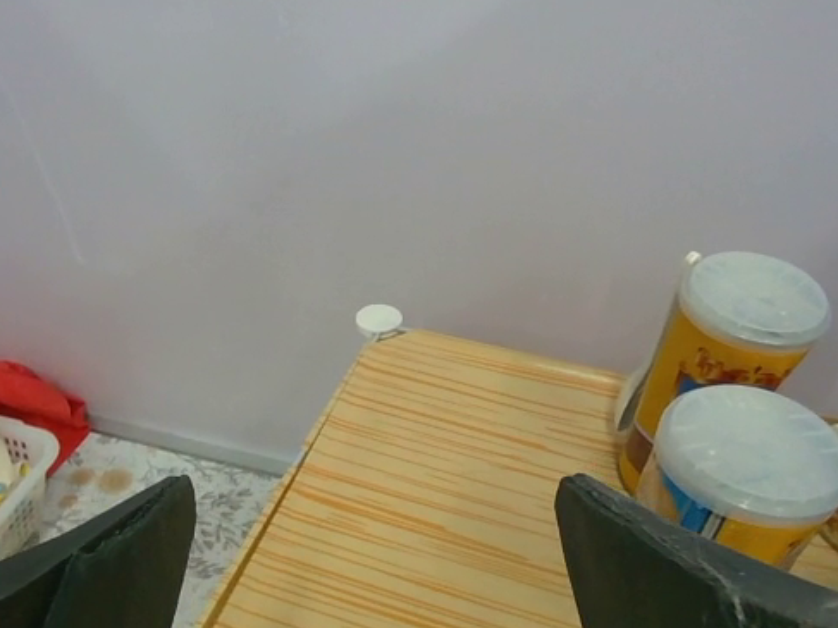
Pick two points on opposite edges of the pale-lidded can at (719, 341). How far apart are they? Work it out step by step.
True size ≈ 14.2 cm
Edge pixels: (618, 460), (787, 263)
Apparent size = √((787 − 618)² + (460 − 263)²) = 260 px
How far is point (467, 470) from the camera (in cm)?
41.6
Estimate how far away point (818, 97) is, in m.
0.450
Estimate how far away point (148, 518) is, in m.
0.121
